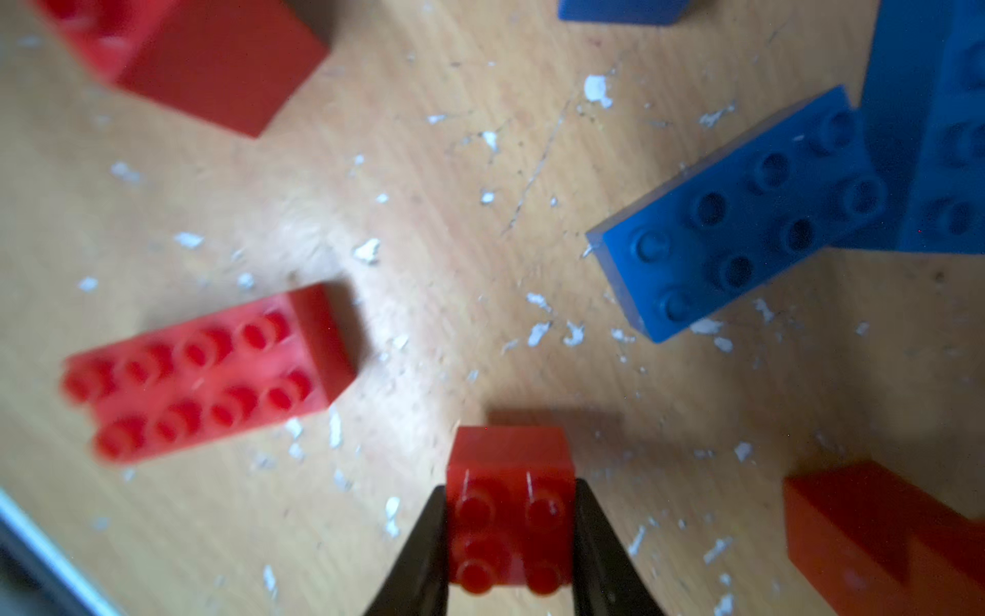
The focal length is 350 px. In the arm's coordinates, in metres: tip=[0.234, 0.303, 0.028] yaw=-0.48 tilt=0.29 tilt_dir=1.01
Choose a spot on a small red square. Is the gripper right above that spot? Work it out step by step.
Small red square: pixel (511, 512)
Spot straight below the gripper: (500, 502)
Offset right in the image ≈ 0.002 m
Offset up in the image ≈ 0.007 m (measured in the arm's xy plane; from this camera angle, the point appears below the landing spot)
Image right, in the arm's axes = (cos(yaw), sin(yaw)) = (cos(-0.48), sin(-0.48)) = (0.887, -0.462)
Image up, in the arm's axes = (-sin(yaw), cos(yaw)) = (0.462, 0.887)
Move = offset right × image right + offset up × image up = 0.002 × (0.887, -0.462) + 0.007 × (0.462, 0.887) = (0.005, 0.005) m
Target = tip + move = (0.234, 0.303) + (0.005, 0.005) = (0.239, 0.308) m
Length of the move = √(0.005² + 0.005²) = 0.007 m
Lined up (within 0.02 m)? 0.007 < 0.02, so yes
